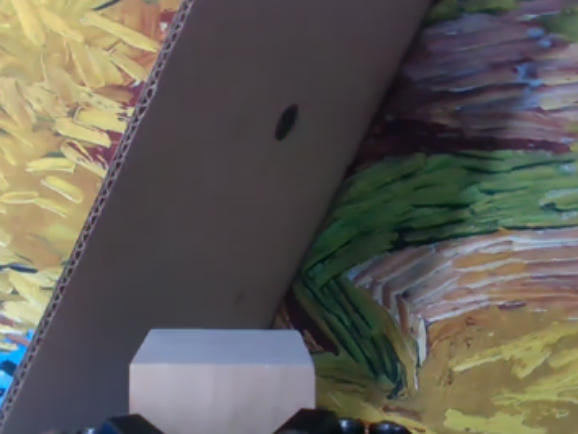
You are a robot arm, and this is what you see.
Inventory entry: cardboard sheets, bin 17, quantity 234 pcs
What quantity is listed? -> 234 pcs
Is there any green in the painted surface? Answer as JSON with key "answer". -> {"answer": "yes"}
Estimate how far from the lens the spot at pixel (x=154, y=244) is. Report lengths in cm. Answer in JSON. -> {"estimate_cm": 33.2}
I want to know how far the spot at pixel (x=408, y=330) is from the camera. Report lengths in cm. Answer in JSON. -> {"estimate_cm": 55.7}
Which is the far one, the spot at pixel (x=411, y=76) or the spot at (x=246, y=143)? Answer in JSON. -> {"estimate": "spot at pixel (x=411, y=76)"}
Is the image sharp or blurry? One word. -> Blurry
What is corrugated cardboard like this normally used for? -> It is normally used for making boxes and packaging.
